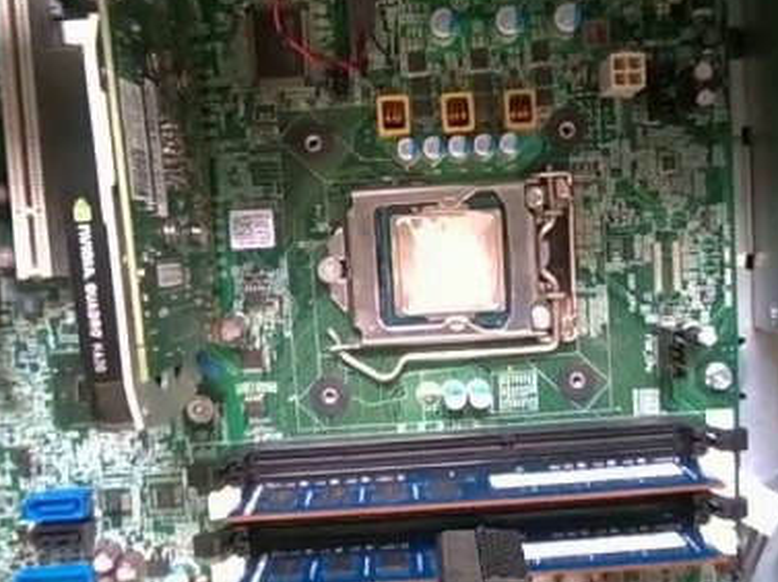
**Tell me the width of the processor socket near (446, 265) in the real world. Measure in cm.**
Looks like 4.7 cm.

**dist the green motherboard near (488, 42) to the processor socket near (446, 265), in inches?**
About 2.6 in.

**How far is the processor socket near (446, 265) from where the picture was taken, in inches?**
It's 9.4 in away.

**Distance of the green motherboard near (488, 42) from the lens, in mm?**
Close to 240 mm.

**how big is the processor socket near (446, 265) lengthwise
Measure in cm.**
About 7.6 cm, I think.

